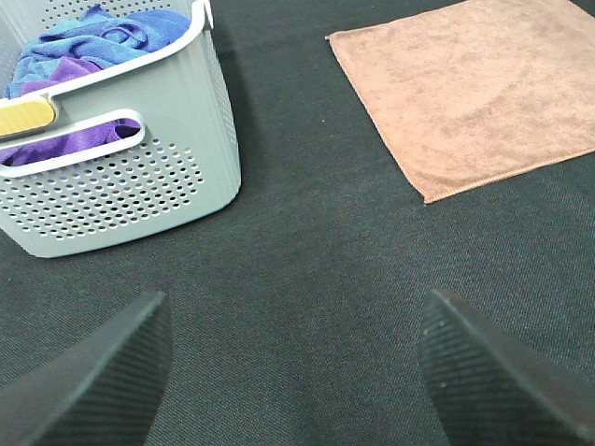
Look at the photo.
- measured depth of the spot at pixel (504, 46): 59.0 centimeters.
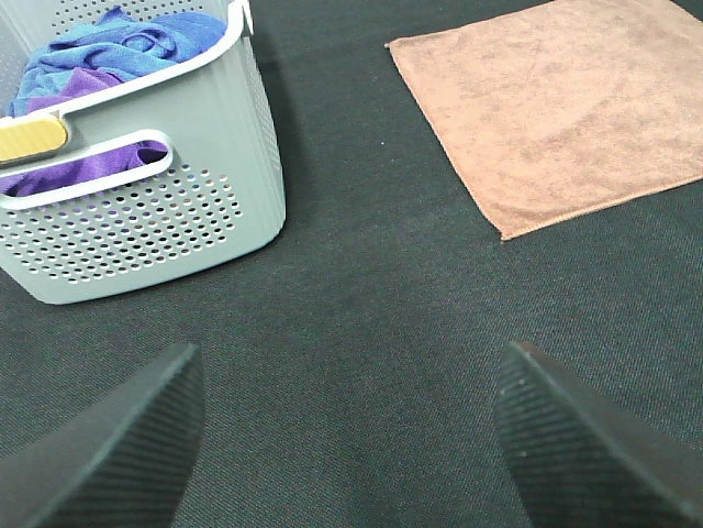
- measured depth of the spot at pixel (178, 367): 10.3 centimeters.
